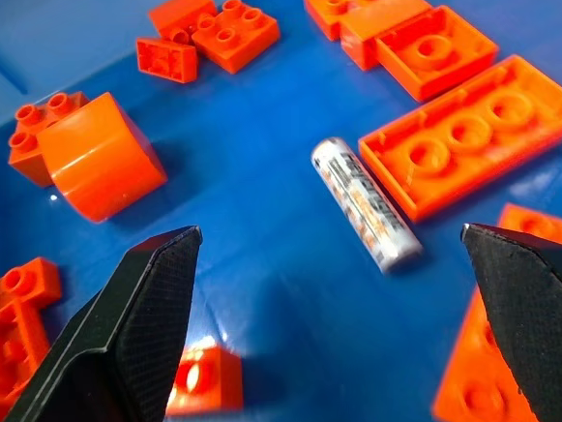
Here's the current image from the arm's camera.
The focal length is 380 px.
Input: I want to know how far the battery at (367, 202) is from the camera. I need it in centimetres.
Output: 12.1 cm
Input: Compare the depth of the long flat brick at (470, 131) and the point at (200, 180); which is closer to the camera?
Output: the long flat brick at (470, 131)
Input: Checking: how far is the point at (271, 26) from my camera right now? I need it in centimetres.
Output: 17.9 cm
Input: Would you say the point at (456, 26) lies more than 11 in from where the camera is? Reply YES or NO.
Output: NO
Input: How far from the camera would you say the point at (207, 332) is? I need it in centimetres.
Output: 12.1 cm
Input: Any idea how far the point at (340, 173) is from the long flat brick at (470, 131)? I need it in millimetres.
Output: 47 mm
